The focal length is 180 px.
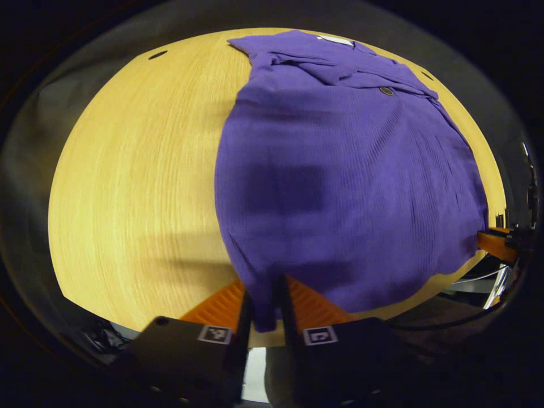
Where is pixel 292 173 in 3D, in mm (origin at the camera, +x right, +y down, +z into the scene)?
(16, -28, 144)

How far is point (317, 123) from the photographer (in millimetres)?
151

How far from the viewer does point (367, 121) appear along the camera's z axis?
0.152 m

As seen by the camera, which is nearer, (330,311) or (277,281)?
(330,311)

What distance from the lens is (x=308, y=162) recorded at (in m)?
0.144

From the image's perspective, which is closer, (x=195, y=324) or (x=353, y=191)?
(x=195, y=324)

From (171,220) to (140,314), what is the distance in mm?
139

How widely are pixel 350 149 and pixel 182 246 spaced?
17.7 cm

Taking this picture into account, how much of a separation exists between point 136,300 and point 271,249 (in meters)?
0.166

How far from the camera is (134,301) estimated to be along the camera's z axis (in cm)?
12.7

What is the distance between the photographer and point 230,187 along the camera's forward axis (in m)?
0.138

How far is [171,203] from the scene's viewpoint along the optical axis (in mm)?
143

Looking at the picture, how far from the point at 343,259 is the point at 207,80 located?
0.277 m

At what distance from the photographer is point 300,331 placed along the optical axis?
6.0cm

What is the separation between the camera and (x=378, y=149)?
14.7 centimetres

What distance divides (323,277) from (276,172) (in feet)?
0.340

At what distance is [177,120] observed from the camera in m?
0.158

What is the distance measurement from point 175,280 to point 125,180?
0.429ft

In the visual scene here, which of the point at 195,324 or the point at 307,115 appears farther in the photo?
the point at 307,115

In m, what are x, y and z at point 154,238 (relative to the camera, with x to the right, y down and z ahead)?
(-0.108, 0.035, 0.139)

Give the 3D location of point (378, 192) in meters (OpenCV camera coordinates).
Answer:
(0.093, -0.012, 0.139)
